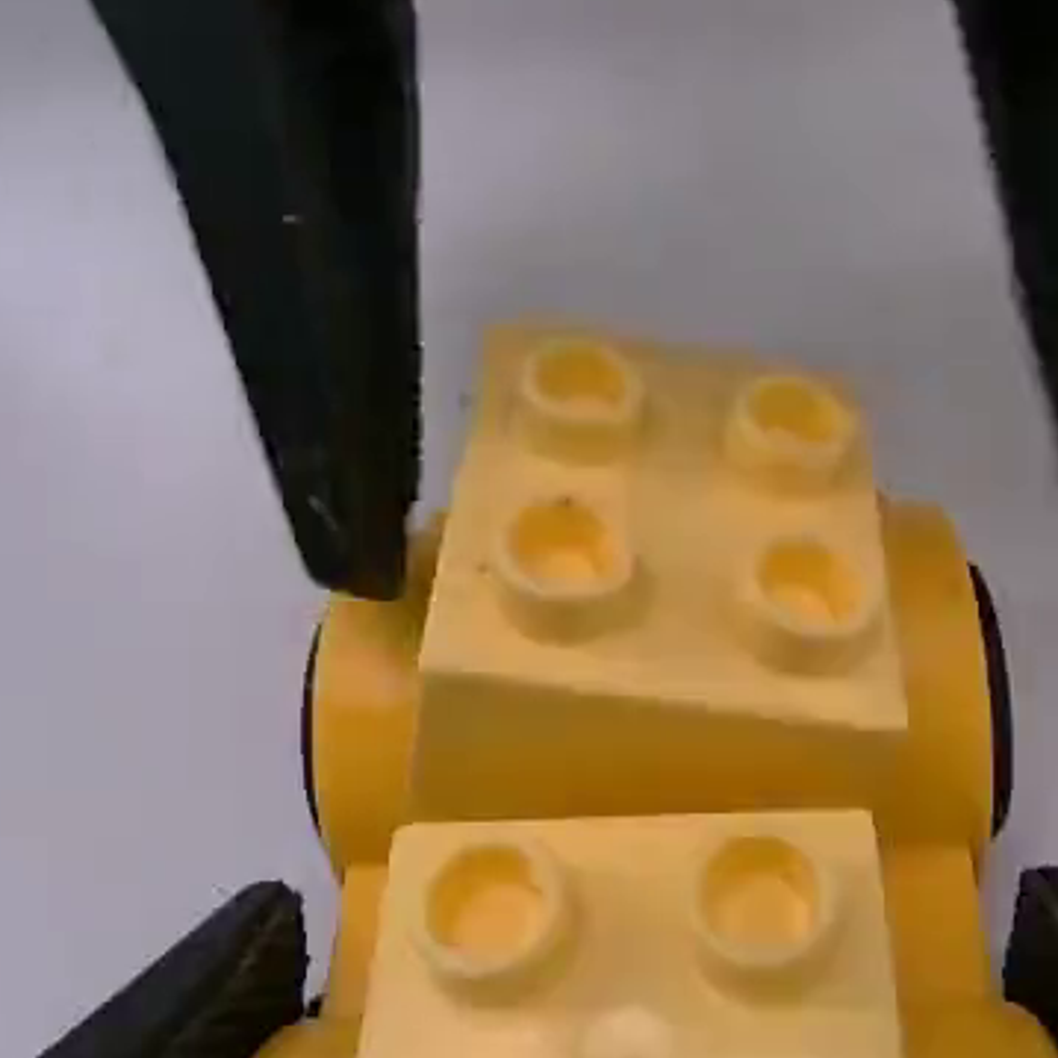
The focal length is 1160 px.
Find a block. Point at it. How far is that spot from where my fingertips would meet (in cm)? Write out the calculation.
Where the fingertips would meet: at (672, 944), depth ≈ 9.5 cm
Block: at (632, 1015), depth ≈ 6.8 cm
Forward = object depth - fingertip depth = 6.8 - 9.5 = -2.7 cm
Right of the fingertips ≈ -0.3 cm
Down from the fingertips ≈ -0.6 cm
Distance = sqrt(forward^2 + right^2 + down^2) = sqrt((-2.7)^2 + (-0.3)^2 + (-0.6)^2) = 2.8 cm
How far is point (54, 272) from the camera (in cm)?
20.5
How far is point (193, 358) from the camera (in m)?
0.183
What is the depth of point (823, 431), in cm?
9.2
